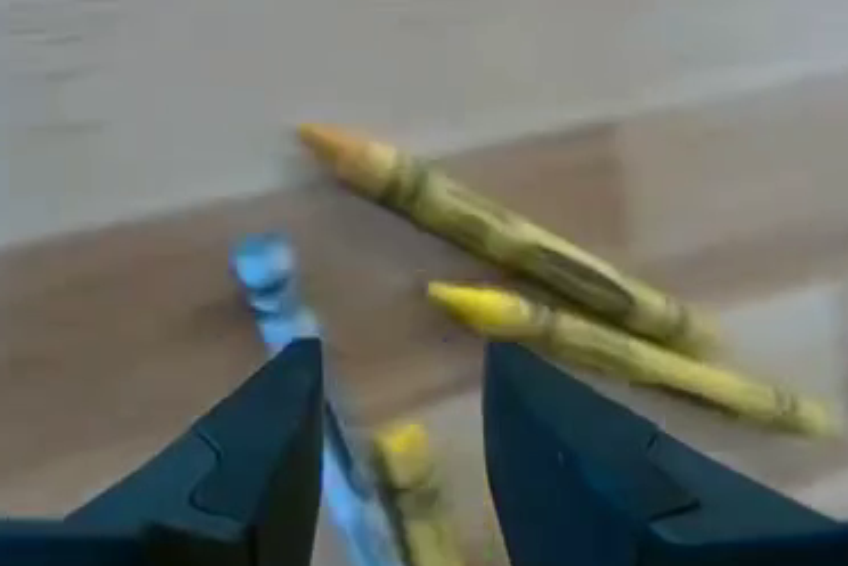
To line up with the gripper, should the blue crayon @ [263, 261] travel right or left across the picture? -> right
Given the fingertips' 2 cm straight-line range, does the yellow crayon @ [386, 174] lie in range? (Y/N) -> N
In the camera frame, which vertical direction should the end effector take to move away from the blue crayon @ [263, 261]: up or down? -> down
